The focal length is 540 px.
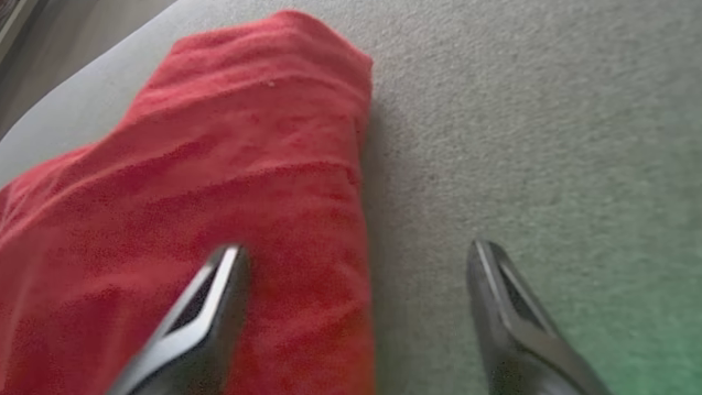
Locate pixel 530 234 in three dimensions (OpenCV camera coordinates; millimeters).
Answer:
(41, 8, 124)

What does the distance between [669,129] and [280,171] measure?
8.4cm

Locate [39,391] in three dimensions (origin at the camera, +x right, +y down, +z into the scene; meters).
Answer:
(-0.063, 0.039, 0.111)

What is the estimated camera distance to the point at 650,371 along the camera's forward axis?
99 mm

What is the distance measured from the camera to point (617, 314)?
4.19 inches

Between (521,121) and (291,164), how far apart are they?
0.201 ft

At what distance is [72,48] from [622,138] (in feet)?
7.016

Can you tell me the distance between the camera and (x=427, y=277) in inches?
5.34

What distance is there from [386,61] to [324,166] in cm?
7.7

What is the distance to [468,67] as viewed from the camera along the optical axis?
16.0 cm

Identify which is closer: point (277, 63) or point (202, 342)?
point (202, 342)

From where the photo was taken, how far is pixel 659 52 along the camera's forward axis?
0.409 ft

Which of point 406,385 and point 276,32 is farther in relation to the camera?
point 276,32

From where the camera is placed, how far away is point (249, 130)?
126 mm

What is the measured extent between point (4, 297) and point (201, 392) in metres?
0.069

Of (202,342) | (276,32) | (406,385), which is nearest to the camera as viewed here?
(202,342)

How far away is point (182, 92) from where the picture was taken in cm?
13.5

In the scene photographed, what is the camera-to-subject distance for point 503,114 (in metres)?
0.144

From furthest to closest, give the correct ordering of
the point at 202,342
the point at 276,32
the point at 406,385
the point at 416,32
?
the point at 416,32 → the point at 276,32 → the point at 406,385 → the point at 202,342

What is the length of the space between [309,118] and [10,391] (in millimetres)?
85

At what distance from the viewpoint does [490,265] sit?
0.100 meters

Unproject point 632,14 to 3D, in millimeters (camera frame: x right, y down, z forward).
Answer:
(70, -46, 134)
